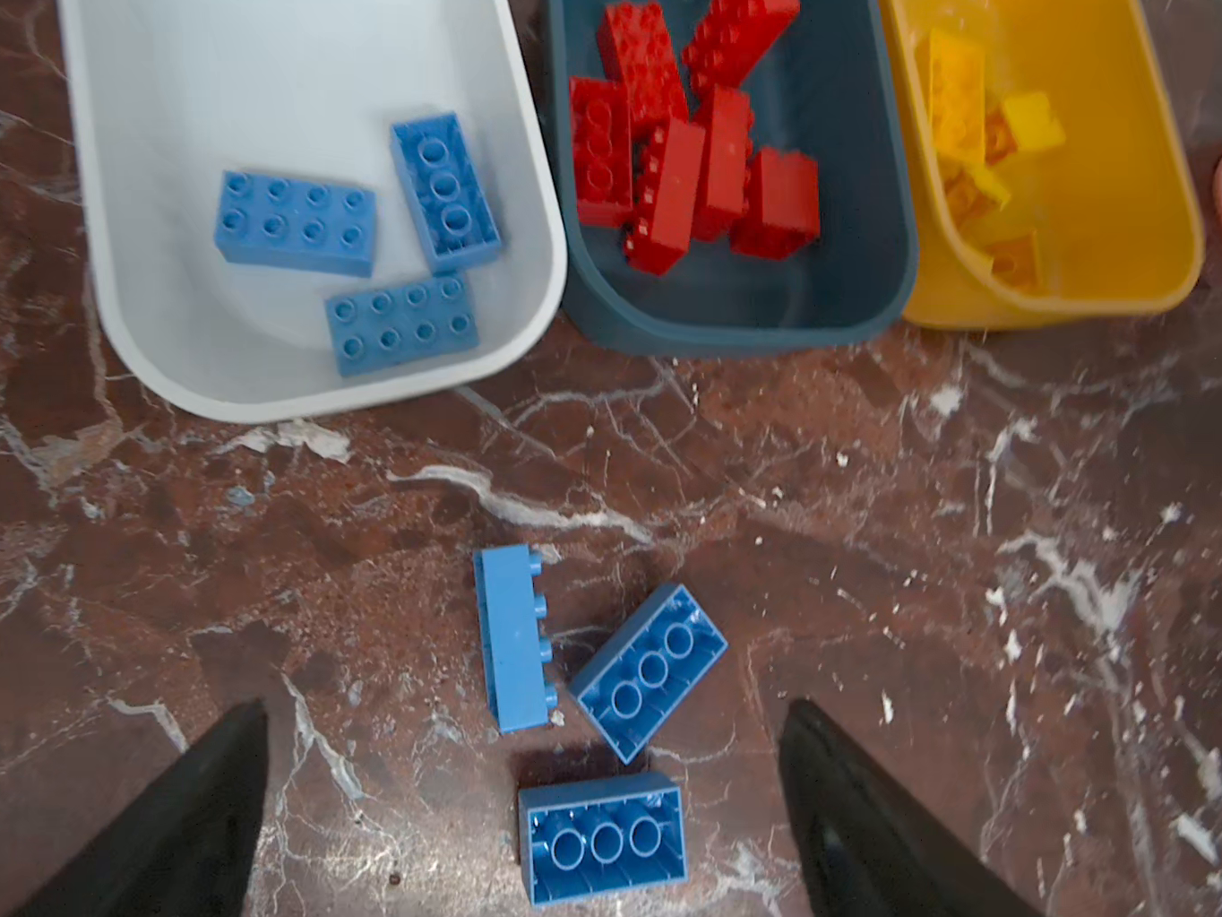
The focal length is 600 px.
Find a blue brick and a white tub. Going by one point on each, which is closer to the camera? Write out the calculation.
Blue brick: pixel (660, 653), depth ~ 25.4 cm
White tub: pixel (284, 4), depth ~ 29.7 cm
Comparison: 25.4 < 29.7
Closer to the camera: blue brick
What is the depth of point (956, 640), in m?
0.307
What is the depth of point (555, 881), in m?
0.232
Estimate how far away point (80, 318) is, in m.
0.256
